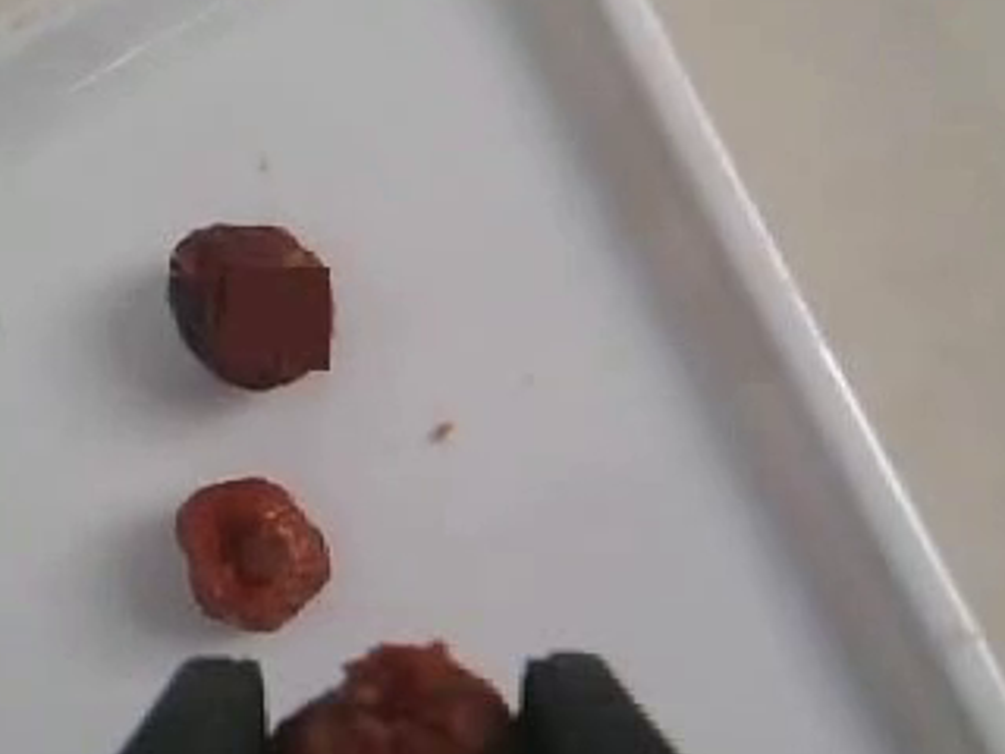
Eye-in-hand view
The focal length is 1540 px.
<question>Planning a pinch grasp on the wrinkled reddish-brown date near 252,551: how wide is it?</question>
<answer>Best guess: 2.4 cm.</answer>
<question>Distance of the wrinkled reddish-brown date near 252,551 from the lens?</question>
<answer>Close to 23.3 cm.</answer>
